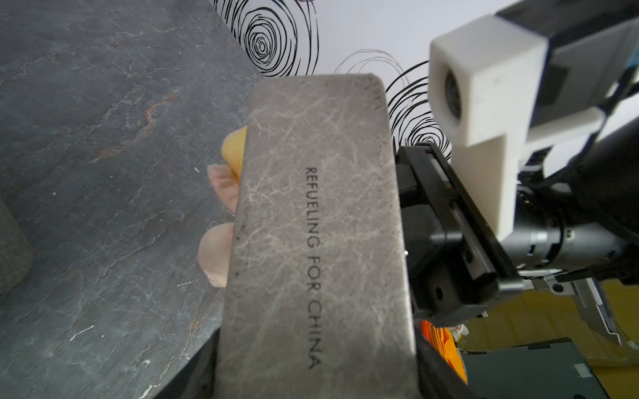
### Depth reading at the grey marbled eyeglass case at pixel (319,241)? No need to be exact.
roughly 9 cm

### Identify the one closer to the camera: the surface at (407,41) or the surface at (335,371).
the surface at (335,371)

### Find the distance between the grey marbled eyeglass case at pixel (319,241) and the surface at (397,123). No need to be exact.
roughly 56 cm

